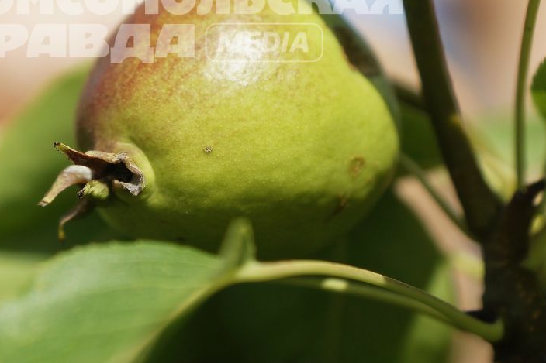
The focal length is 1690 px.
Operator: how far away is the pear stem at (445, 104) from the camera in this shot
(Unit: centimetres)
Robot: Around 19.4 cm.
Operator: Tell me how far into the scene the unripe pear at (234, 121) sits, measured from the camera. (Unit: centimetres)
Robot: Around 18.0 cm.
